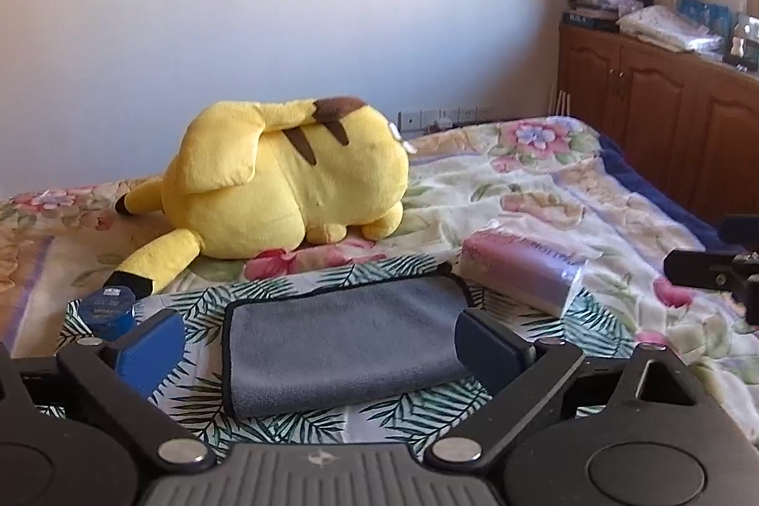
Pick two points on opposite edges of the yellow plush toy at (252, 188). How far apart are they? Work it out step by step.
Real span: about 22.0 cm
Edge pixels: (231, 102), (267, 249)
Apparent span = sqrt((267 - 231)^2 + (249 - 102)^2) = 151 px
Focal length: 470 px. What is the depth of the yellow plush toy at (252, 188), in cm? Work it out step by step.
Depth = focal length * real span / apparent span = 470 * 22.0 / 151 = 68.5 cm
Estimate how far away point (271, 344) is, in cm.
48.0
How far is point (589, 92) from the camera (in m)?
1.58
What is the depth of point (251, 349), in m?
0.47
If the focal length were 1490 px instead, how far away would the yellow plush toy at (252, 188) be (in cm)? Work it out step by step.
Depth = focal length * real span / apparent span = 1490 * 22.0 / 151 = 217.1 cm
